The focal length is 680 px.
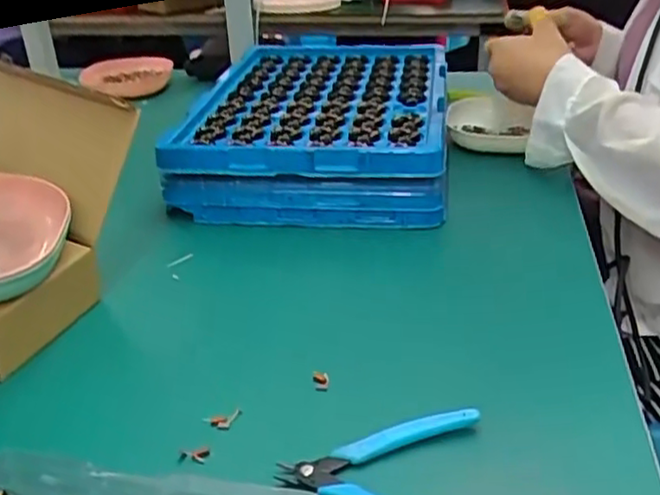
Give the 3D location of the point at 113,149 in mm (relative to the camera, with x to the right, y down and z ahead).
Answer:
(-173, -79, 540)

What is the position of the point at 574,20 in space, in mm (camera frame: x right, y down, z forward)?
(265, -246, 731)

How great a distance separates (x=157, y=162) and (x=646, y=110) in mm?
457

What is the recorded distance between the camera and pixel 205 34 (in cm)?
195.2

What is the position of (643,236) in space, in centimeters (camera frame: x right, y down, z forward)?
(30.1, -1.0, 65.0)

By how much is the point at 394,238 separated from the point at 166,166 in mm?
232

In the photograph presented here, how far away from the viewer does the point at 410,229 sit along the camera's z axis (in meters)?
0.621

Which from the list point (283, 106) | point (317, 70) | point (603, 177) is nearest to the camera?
point (603, 177)

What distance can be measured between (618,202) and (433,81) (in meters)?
0.257

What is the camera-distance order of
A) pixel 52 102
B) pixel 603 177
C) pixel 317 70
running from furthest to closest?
pixel 317 70 → pixel 603 177 → pixel 52 102

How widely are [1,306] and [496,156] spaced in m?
0.513

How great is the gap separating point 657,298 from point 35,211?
57.5 centimetres

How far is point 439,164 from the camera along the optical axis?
1.977 feet

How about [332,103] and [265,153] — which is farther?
[332,103]

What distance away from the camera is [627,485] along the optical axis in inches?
32.14

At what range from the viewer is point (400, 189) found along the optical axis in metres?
0.609

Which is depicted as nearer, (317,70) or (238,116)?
(238,116)

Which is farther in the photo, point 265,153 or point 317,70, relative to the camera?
point 317,70

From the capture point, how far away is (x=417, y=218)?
24.32 inches

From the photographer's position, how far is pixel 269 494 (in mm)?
289

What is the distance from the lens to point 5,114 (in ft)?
1.873

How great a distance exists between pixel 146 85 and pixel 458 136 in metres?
0.545

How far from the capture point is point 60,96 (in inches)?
21.85
